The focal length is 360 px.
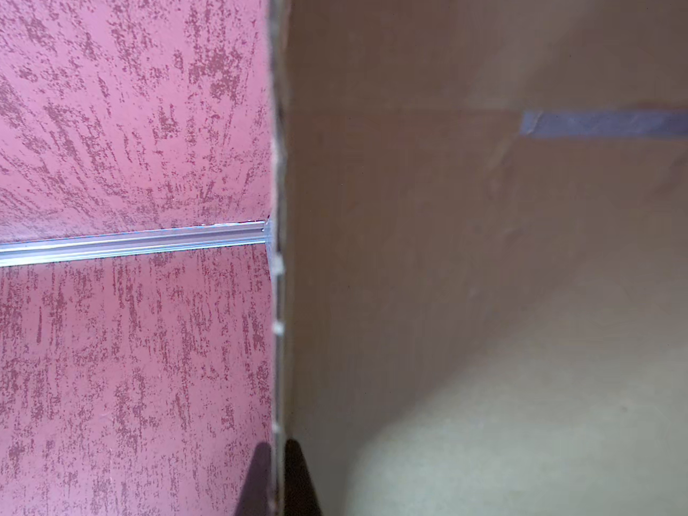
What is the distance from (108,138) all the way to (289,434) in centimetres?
39.9

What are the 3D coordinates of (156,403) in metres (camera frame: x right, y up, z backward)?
(-0.352, -0.256, -0.621)

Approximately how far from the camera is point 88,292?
61.8 cm

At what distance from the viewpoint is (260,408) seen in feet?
2.274

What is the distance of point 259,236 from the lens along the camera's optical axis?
759mm

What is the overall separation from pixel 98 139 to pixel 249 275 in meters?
0.421

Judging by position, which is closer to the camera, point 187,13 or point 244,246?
point 187,13

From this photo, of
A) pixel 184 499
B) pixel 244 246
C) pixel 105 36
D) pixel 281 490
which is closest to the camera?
pixel 281 490

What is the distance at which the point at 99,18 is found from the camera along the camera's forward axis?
247mm

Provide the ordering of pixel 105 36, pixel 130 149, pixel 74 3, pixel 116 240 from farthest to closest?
pixel 116 240
pixel 130 149
pixel 105 36
pixel 74 3

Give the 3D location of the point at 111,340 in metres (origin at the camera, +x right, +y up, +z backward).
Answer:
(-0.442, -0.148, -0.615)

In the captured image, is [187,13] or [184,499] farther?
[184,499]

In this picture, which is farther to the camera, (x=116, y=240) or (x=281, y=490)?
(x=116, y=240)

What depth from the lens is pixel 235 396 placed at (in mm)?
680

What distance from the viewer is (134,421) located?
599 mm

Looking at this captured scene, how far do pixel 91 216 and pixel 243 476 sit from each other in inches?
20.59

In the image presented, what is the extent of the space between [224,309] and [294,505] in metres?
0.689

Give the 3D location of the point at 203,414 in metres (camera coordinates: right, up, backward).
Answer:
(-0.269, -0.280, -0.649)

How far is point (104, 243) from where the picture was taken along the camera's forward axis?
24.87 inches

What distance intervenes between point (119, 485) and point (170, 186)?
19.55 inches

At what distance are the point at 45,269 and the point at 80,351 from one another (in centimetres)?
16.7

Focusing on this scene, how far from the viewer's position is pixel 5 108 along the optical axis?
0.954 feet

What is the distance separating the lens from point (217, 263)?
73.2 centimetres
